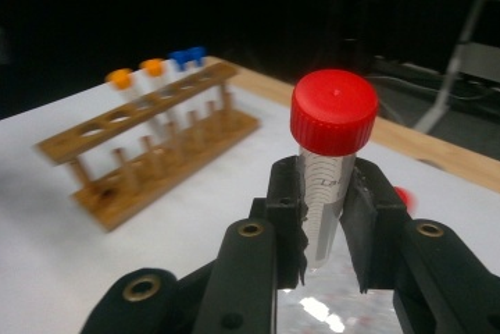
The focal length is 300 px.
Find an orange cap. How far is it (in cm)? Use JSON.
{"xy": [118, 78], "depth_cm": 29.7}
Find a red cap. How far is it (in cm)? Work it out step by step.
Location: (335, 95)
Endpoints: (334, 70), (334, 155)
Span in the image = 155 − 70 = 85 px
Actual span ≈ 1.8 cm
Distance from the camera = focal length × actual span / span in the image = 300 × 1.8 / 85 = 6.4 cm
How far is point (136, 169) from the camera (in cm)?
35.8
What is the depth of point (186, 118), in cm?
46.9
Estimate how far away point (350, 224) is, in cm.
9.1
